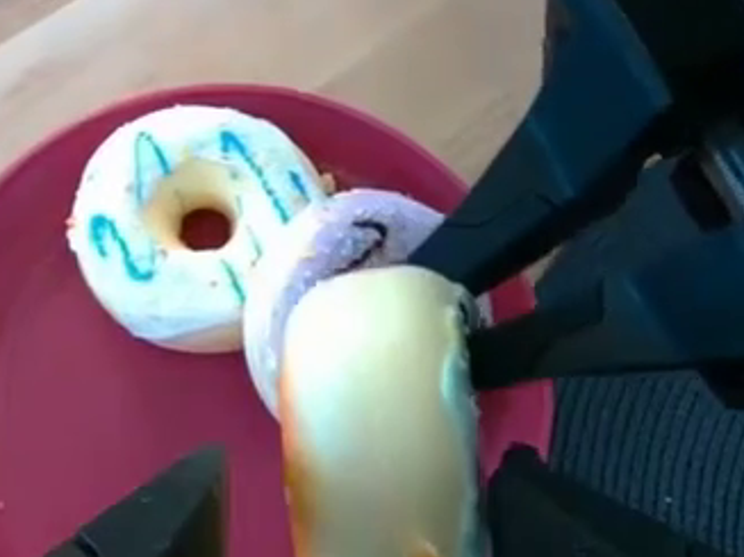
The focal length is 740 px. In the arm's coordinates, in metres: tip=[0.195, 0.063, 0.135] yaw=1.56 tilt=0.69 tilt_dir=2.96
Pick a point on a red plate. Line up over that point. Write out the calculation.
Red plate: pixel (26, 417)
Going straight down, the gripper lands at: (370, 486)
Offset right in the picture: about -0.083 m
Offset up in the picture: about 0.042 m
Picture right, in the arm's axes = (cos(yaw), sin(yaw)) = (cos(1.56), sin(1.56)) = (0.011, 1.000)
Picture up, in the arm's axes = (-sin(yaw), cos(yaw)) = (-1.000, 0.011)
Move = offset right * picture right + offset up * picture up = -0.083 * (0.011, 1.000) + 0.042 * (-1.000, 0.011) = (-0.043, -0.083) m
Goal = tip + move = (0.195, 0.063) + (-0.043, -0.083) = (0.152, -0.020) m
Distance to move = sqrt((-0.043)^2 + (-0.083)^2) = 0.093 m
Lined up to begin with (within 0.02 m)? 0.093 >= 0.02, so no
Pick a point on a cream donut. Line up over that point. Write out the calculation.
Cream donut: pixel (189, 219)
Going straight down, the gripper lands at: (370, 486)
Offset right in the picture: about -0.033 m
Offset up in the picture: about 0.105 m
Picture right, in the arm's axes = (cos(yaw), sin(yaw)) = (cos(1.56), sin(1.56)) = (0.011, 1.000)
Picture up, in the arm's axes = (-sin(yaw), cos(yaw)) = (-1.000, 0.011)
Move = offset right * picture right + offset up * picture up = -0.033 * (0.011, 1.000) + 0.105 * (-1.000, 0.011) = (-0.105, -0.032) m
Goal = tip + move = (0.195, 0.063) + (-0.105, -0.032) = (0.090, 0.031) m
Distance to move = sqrt((-0.105)^2 + (-0.032)^2) = 0.110 m
Lined up to begin with (within 0.02 m)? 0.110 >= 0.02, so no
